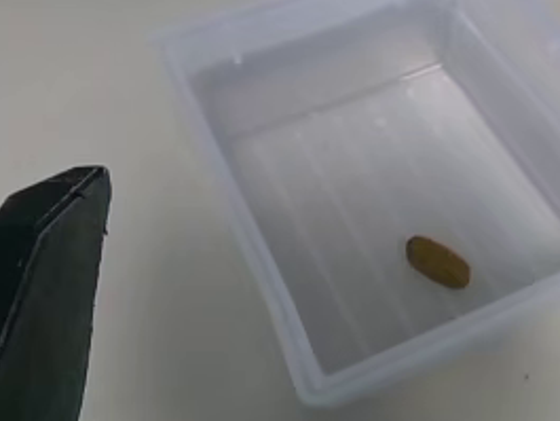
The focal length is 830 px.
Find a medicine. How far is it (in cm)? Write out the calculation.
Location: (434, 259)
Edge pixels: (407, 247), (469, 279)
Span in the image = √((469 - 407)² + (279 - 247)²) = 70 px
Physical span ≈ 1.8 cm
Distance = focal length · physical span / span in the image = 830 · 1.8 / 70 = 21.3 cm
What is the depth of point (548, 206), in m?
0.235
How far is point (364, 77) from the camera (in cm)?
26.8
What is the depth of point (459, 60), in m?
0.271
